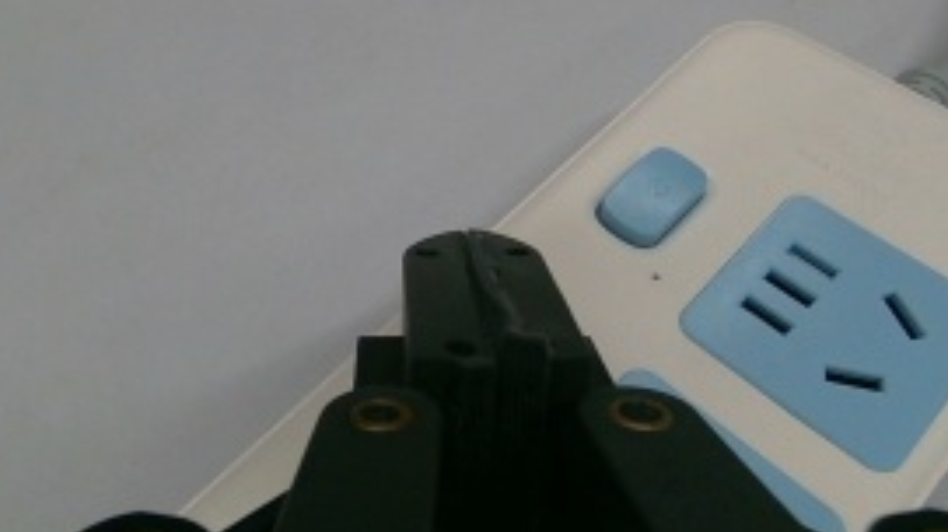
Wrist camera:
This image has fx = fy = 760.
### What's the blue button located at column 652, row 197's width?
roughly 12 millimeters

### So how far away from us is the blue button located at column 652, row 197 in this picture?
The blue button located at column 652, row 197 sits about 120 millimeters away.

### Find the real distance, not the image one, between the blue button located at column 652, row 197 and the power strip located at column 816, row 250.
Straight line: 26 millimeters.

